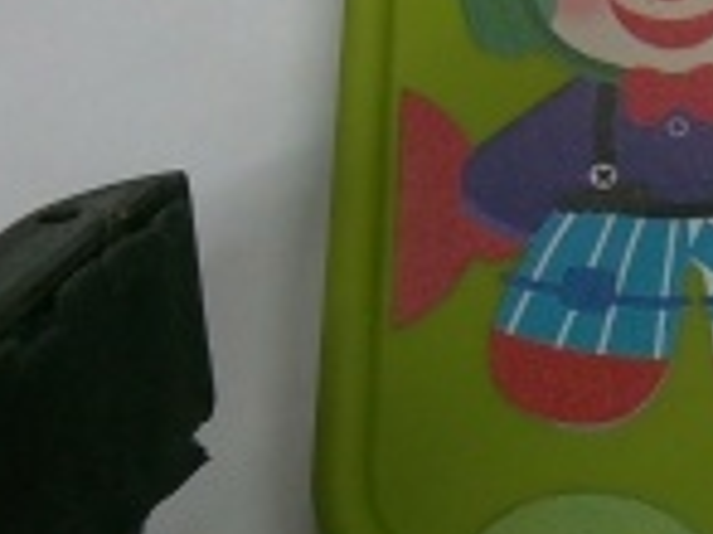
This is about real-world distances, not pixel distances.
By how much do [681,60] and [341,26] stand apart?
4.5cm

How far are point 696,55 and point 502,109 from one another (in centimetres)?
2.3

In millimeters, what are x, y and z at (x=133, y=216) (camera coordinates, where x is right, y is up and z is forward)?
(-16, 4, 85)

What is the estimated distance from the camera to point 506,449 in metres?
0.107

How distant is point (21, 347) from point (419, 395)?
0.046 m

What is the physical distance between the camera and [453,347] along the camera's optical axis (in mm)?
112

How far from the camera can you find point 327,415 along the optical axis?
0.368 ft

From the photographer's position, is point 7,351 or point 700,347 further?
point 700,347

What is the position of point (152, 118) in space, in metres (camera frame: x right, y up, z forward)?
(-0.024, 0.019, 0.139)

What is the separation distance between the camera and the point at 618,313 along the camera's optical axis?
109 mm

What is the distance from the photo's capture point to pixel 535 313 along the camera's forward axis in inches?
4.36

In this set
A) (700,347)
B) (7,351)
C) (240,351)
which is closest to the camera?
(7,351)

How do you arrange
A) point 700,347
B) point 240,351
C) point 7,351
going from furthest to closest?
point 240,351 > point 700,347 > point 7,351

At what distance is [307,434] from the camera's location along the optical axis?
0.403ft

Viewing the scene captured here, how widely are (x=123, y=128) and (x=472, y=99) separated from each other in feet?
0.149

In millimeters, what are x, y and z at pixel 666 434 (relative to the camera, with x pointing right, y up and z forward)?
(31, -17, 104)

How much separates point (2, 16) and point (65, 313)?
8.2cm

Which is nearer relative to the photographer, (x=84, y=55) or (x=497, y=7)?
(x=497, y=7)

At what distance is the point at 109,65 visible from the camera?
0.468 ft

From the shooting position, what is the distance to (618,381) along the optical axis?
0.107 metres

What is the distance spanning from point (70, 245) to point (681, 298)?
0.060 metres

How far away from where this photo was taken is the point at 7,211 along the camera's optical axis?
0.454 feet

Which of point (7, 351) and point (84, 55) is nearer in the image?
point (7, 351)
